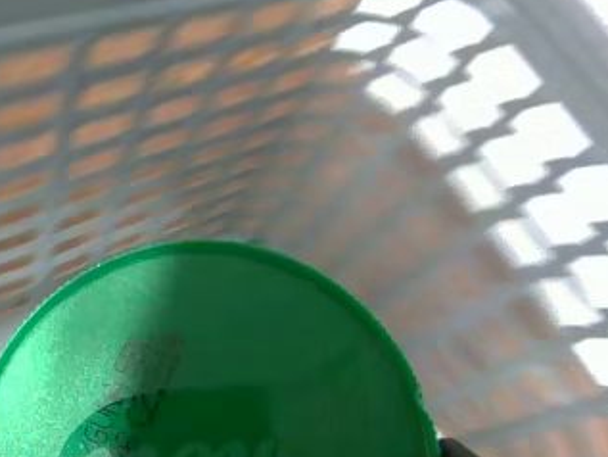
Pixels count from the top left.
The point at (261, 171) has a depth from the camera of 15.4 inches.
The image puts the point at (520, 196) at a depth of 12.9 inches.
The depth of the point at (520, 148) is 12.6 inches.
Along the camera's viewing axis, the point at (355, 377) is 3.4 inches out.
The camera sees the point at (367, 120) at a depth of 14.2 inches.
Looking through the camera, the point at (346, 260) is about 16.5 inches away.
